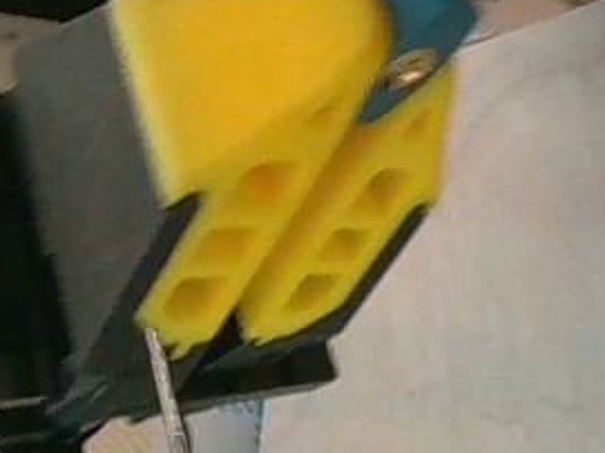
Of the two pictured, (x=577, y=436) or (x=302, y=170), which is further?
(x=577, y=436)

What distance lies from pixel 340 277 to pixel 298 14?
53 millimetres

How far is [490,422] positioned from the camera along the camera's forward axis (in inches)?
12.74

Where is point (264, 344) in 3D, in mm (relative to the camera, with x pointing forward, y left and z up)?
(166, 7, -22)

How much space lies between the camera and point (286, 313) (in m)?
0.158

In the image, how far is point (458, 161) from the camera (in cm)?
36.9

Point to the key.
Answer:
(175, 411)

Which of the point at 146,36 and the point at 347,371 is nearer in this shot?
the point at 146,36

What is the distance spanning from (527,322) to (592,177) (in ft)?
0.185

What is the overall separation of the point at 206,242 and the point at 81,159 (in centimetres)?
2.5

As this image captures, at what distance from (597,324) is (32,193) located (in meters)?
0.179

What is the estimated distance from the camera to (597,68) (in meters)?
0.279

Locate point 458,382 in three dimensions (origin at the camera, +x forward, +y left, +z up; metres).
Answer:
(0.352, -0.060, -0.061)

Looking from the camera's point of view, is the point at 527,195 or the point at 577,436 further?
the point at 527,195

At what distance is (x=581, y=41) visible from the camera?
0.289m

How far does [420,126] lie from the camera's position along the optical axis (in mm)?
140

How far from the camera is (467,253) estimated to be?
1.157 feet

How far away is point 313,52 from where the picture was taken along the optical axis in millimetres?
122
